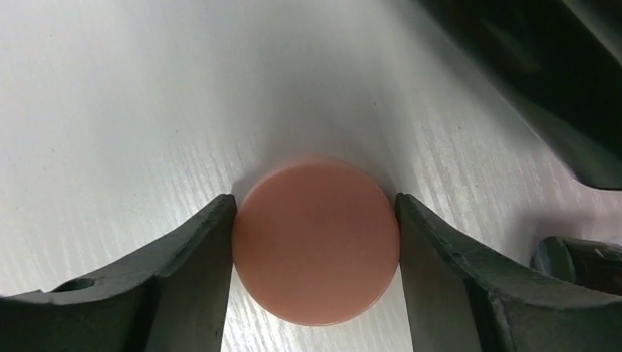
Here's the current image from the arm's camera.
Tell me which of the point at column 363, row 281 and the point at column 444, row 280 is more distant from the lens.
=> The point at column 363, row 281.
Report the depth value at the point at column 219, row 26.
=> ~14.8 cm.
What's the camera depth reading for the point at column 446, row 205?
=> ~15.2 cm.
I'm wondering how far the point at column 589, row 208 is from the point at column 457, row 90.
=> ~6.2 cm.
